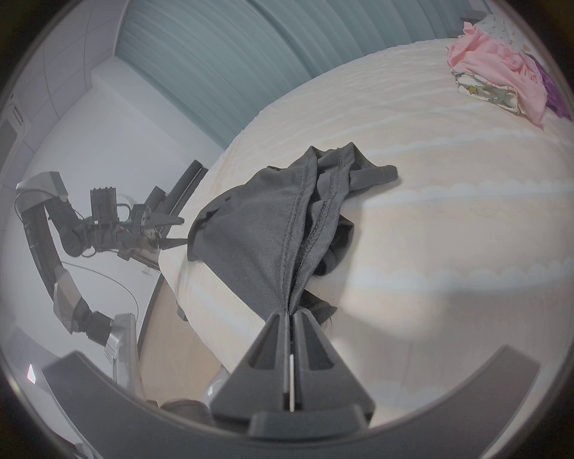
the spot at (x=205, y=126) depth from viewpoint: 1.85 m
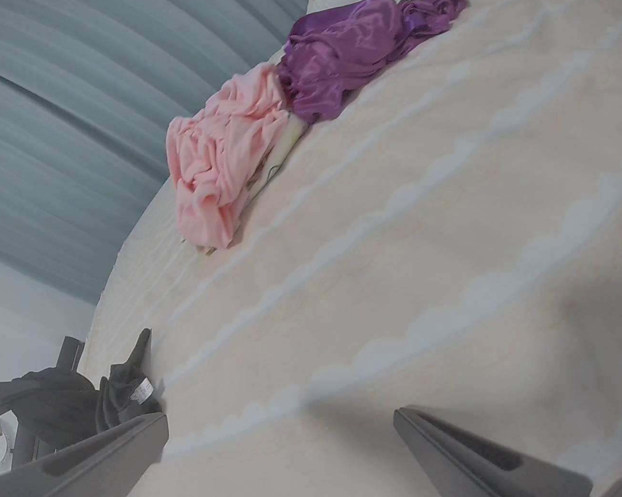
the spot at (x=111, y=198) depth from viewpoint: 1.44 m
